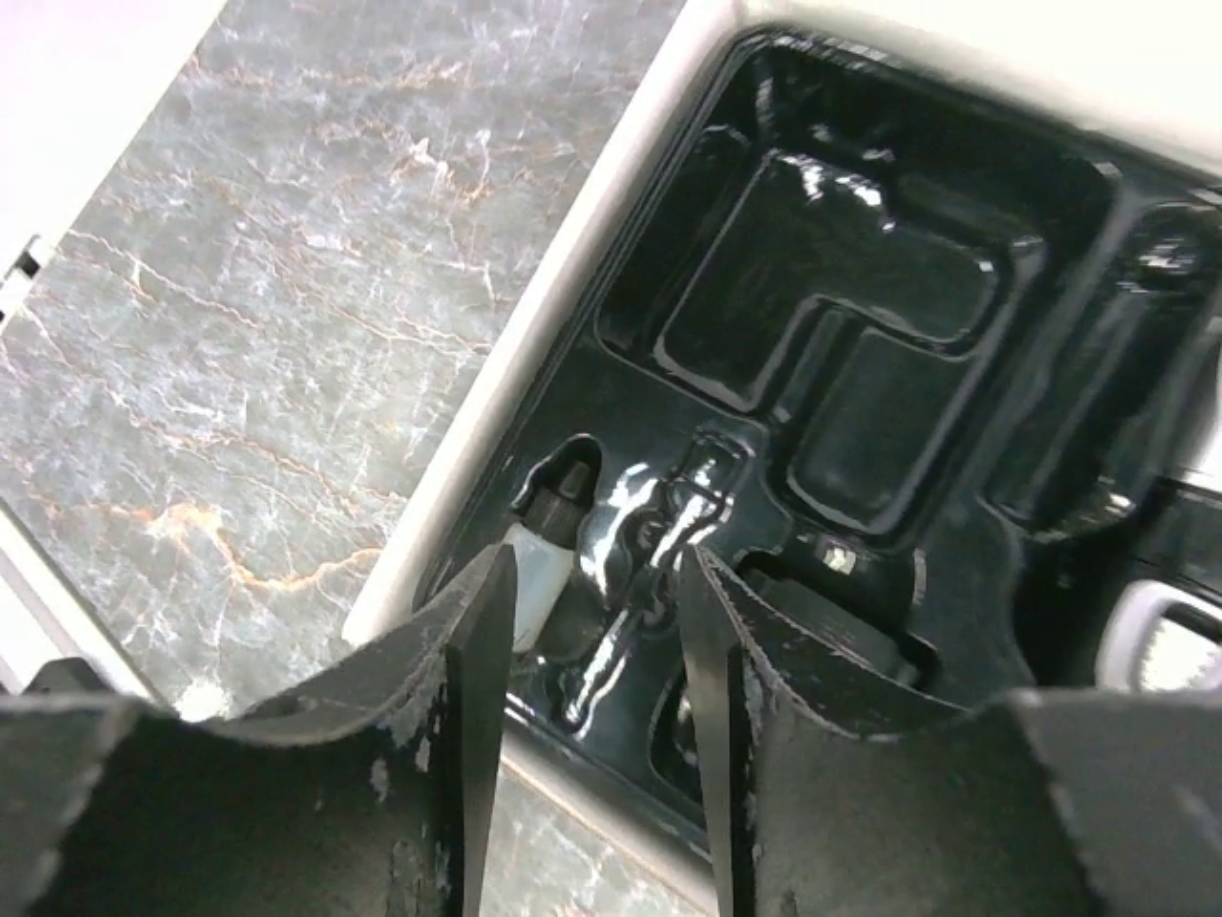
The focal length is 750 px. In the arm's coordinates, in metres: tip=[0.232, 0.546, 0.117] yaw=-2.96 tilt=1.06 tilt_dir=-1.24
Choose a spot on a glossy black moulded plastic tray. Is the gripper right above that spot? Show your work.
Glossy black moulded plastic tray: at (881, 352)
Spot straight below the gripper: (643, 570)
Offset right in the picture ≈ 0.064 m
Offset up in the picture ≈ 0.059 m
Picture right, in the arm's axes = (cos(yaw), sin(yaw)) = (cos(-2.96), sin(-2.96)) = (-0.984, -0.181)
Picture up, in the arm's axes = (-sin(yaw), cos(yaw)) = (0.181, -0.984)
Move = offset right × picture right + offset up × picture up = 0.064 × (-0.984, -0.181) + 0.059 × (0.181, -0.984) = (-0.052, -0.070) m
Goal = tip + move = (0.232, 0.546) + (-0.052, -0.070) = (0.180, 0.476) m
Length of the move = √((-0.052)² + (-0.070)²) = 0.087 m
Lined up (within 0.02 m)? 0.087 ≥ 0.02, so no
